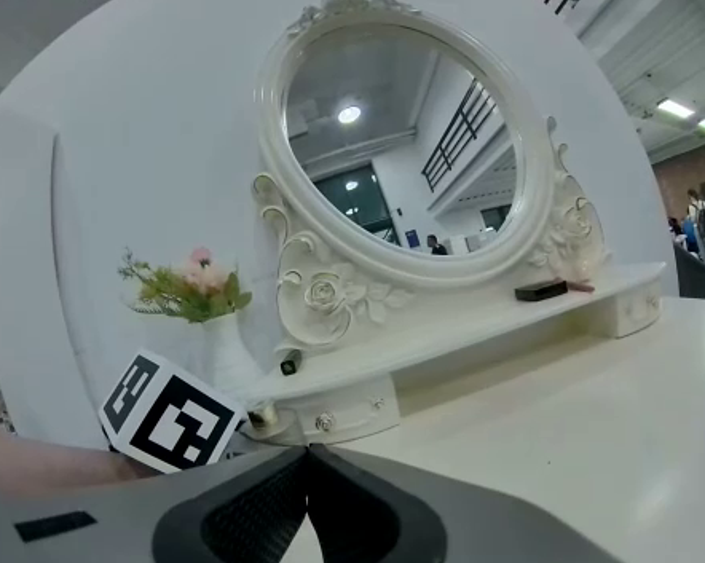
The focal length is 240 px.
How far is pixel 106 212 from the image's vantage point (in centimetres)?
42.2

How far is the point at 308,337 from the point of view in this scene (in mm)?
374

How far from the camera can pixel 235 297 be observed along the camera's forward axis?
13.42 inches

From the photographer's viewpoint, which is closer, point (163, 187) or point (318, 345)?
point (318, 345)

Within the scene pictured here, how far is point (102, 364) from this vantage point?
39.7 centimetres

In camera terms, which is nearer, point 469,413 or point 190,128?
point 469,413

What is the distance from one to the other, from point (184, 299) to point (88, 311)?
1.478 feet

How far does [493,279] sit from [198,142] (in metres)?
0.64

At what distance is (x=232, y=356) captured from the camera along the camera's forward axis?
31.6cm

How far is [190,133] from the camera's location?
1.440ft

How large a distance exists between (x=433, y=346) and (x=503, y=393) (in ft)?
0.40

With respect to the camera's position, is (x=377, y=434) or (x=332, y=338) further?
(x=332, y=338)

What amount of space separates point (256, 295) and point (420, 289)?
28.9cm

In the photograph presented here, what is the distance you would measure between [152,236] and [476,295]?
0.65 m

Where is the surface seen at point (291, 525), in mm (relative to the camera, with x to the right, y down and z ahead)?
(-21, 100, 66)

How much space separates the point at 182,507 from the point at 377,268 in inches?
14.09

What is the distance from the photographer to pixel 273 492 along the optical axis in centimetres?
6.2

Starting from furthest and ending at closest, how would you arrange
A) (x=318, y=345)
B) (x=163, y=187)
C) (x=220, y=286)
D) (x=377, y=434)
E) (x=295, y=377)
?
(x=163, y=187) → (x=318, y=345) → (x=220, y=286) → (x=295, y=377) → (x=377, y=434)

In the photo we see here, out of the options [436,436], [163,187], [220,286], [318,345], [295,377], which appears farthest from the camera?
[163,187]

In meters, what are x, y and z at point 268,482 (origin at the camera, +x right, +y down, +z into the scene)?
(-0.027, 0.068, 0.061)

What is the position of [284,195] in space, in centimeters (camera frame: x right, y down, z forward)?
(-10.5, -14.2, 37.7)

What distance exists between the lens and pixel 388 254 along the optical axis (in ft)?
1.22

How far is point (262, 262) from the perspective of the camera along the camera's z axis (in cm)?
42.9
